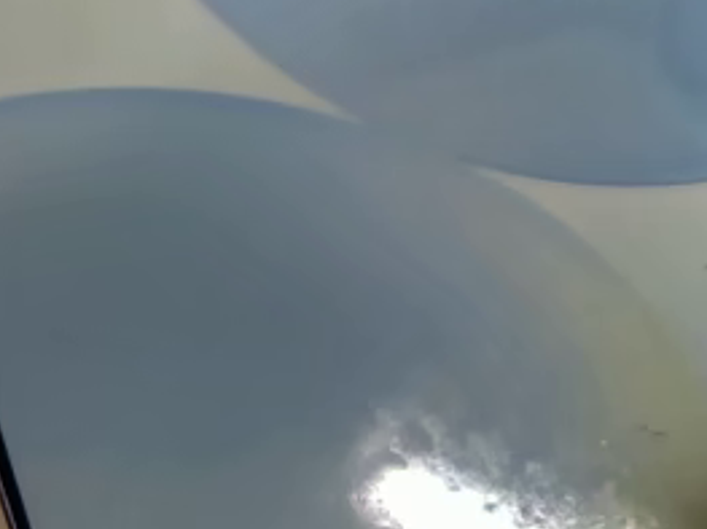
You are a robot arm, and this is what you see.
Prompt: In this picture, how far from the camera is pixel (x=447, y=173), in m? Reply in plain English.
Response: In camera coordinates, pixel (x=447, y=173) has a depth of 0.066 m.

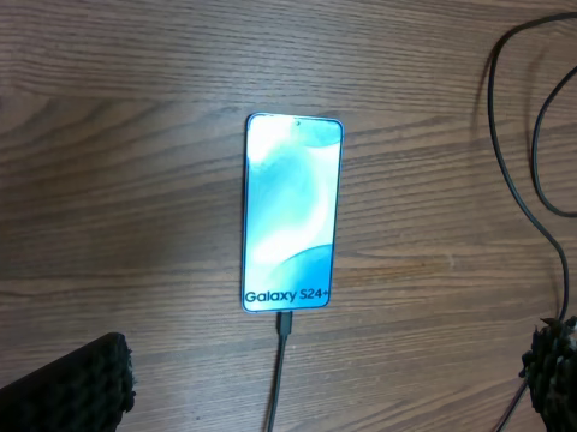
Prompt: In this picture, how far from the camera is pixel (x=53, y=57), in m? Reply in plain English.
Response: In camera coordinates, pixel (x=53, y=57) has a depth of 0.262 m.

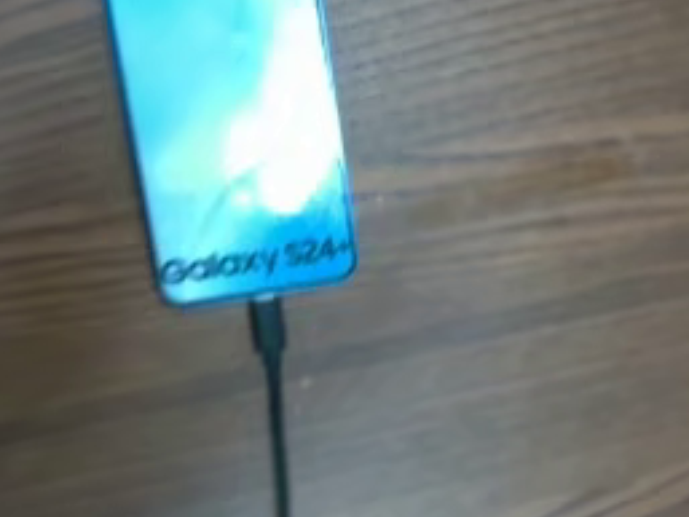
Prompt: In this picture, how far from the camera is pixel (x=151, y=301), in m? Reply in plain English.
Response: In camera coordinates, pixel (x=151, y=301) has a depth of 0.348 m.

